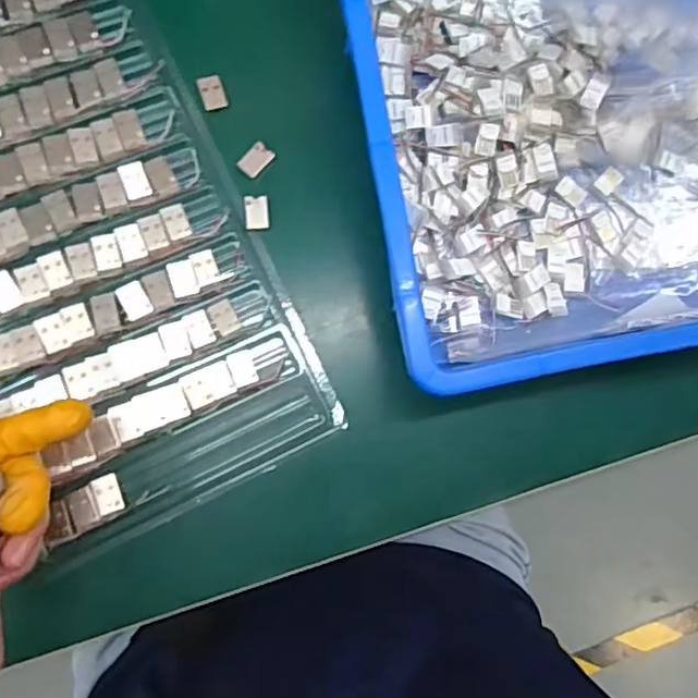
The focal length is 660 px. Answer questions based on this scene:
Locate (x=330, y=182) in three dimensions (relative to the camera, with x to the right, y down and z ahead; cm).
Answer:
(-0.9, -9.4, 37.3)

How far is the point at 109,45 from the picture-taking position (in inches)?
14.22

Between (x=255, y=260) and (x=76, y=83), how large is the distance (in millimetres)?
128

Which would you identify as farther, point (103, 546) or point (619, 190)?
point (619, 190)

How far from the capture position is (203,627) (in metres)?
0.369

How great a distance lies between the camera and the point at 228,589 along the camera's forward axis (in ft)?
1.148

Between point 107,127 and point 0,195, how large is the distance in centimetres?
6.3

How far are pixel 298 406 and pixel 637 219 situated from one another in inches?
8.88

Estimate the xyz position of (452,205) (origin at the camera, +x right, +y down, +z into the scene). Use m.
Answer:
(0.059, -0.080, 0.363)

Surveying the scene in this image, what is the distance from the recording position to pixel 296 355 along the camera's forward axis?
358 mm

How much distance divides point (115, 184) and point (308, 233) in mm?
102

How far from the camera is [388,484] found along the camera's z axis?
0.357m

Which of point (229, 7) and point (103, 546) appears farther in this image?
point (229, 7)

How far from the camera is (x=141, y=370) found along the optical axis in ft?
1.136

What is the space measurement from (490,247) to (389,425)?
0.114 meters

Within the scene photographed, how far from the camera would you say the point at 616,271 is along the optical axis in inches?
14.82

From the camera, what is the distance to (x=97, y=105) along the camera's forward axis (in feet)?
1.172

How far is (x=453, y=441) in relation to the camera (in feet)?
1.188

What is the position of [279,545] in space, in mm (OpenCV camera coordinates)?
(-35, 103, 355)

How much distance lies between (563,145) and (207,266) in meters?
0.214
